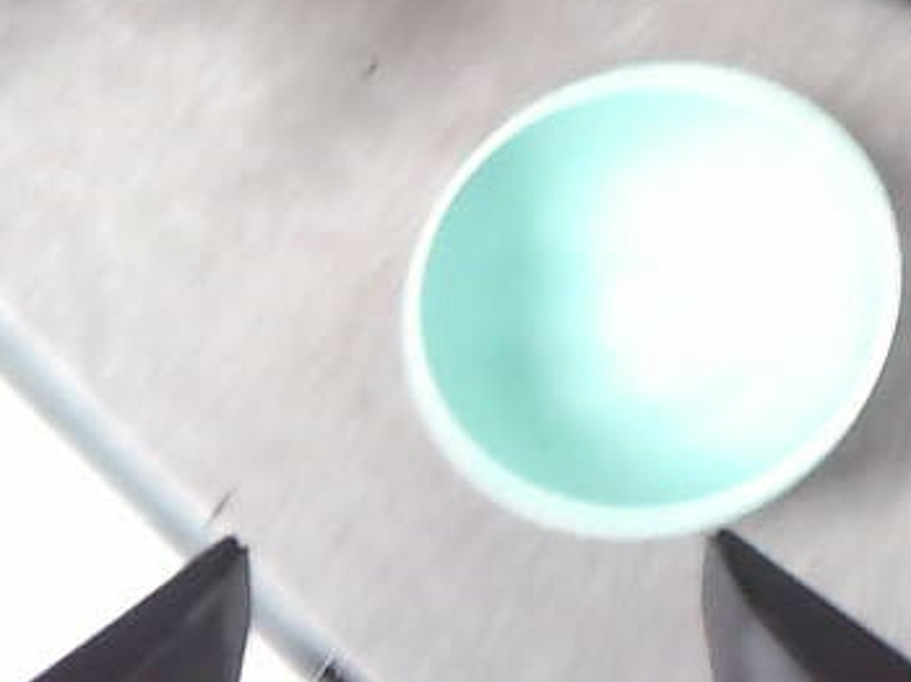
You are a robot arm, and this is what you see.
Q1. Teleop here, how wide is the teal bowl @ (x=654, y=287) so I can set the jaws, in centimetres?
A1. About 13 centimetres.

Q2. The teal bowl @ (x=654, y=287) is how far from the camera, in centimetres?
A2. About 34 centimetres.

